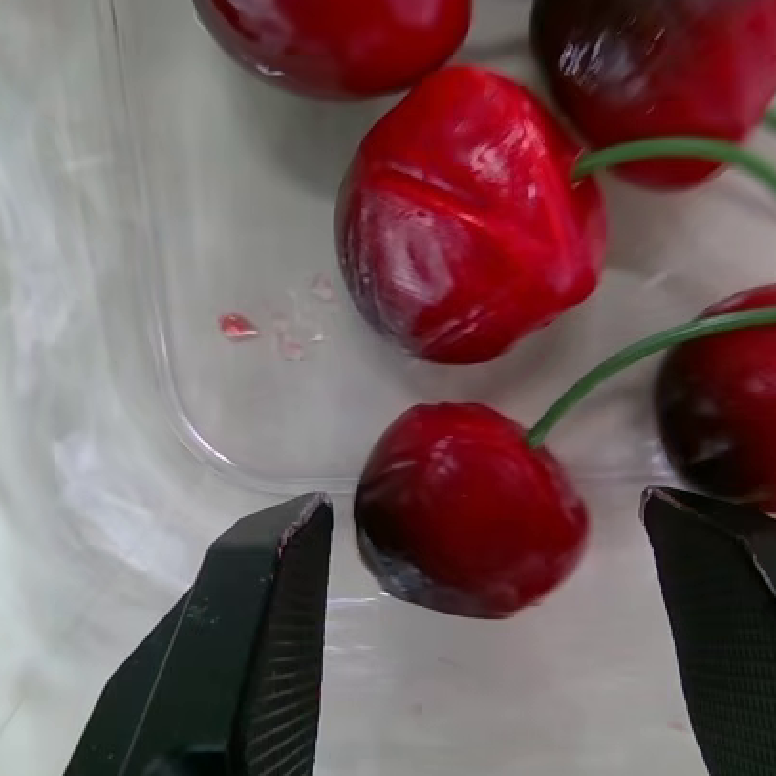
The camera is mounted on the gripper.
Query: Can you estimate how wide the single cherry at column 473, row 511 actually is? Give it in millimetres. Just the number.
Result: 31
